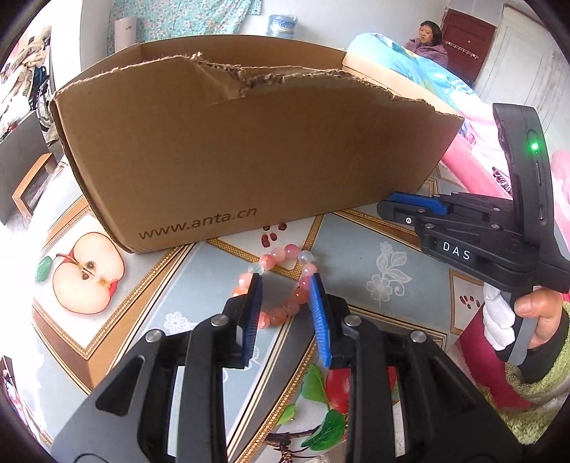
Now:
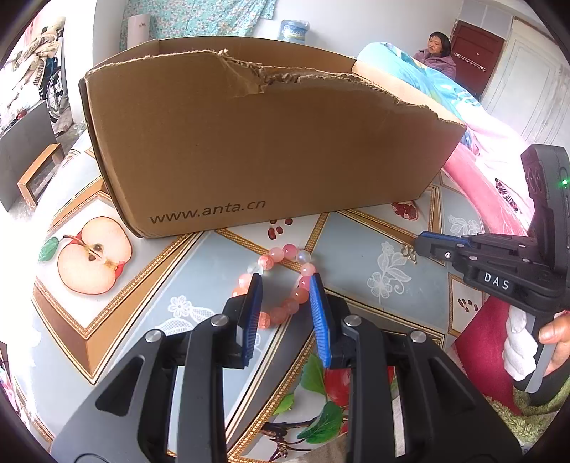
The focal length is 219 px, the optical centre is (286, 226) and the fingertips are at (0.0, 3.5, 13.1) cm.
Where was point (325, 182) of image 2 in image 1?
[318, 184]
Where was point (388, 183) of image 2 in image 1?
[385, 180]
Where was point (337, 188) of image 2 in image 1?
[331, 190]
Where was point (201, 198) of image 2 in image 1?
[188, 210]
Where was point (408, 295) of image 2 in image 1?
[409, 297]
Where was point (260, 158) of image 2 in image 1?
[247, 166]
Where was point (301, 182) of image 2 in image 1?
[292, 186]
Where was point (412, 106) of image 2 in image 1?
[407, 100]
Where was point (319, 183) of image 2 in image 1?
[312, 186]
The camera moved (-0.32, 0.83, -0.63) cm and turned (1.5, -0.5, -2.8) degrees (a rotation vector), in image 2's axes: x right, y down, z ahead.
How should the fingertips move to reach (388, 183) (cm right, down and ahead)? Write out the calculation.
Same point in image 1: (385, 180)
Lens distortion: small
Without the rotation = (385, 180) rotated by (-1.5, 0.5, 2.8) degrees = (389, 191)
Parallax in y = 191 - 183 = 8 px, too small to triangulate
Depth ≈ 18.3 cm
Right of the camera ≈ 9.3 cm
Down from the camera ≈ -4.0 cm
Offset = (right, down, depth) - fingertips = (9.3, -4.0, 18.3) - (0.0, 3.5, 13.1) = (9.3, -7.5, 5.2) cm
Between the fingers? no
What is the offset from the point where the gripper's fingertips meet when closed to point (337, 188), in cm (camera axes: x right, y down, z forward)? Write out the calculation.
Same point in image 1: (331, 190)
Lens distortion: small
Without the rotation = (331, 190) rotated by (-1.5, 0.5, 2.8) degrees = (334, 198)
Parallax in y = 198 - 188 = 10 px
Pixels from centre = 198 - 226 = -28 px
Depth = (focal length * move down - pixels from centre * move ahead) / parallax = (219 * 0.83 - (-28) * (-0.63)) / 10 = (181.77 - 17.64) / 10 = 164.13 / 10 = 16.4 cm
Right of the camera ≈ 3.9 cm
Down from the camera ≈ -3.0 cm
Offset = (right, down, depth) - fingertips = (3.9, -3.0, 16.4) - (0.0, 3.5, 13.1) = (3.9, -6.5, 3.3) cm
Between the fingers? no
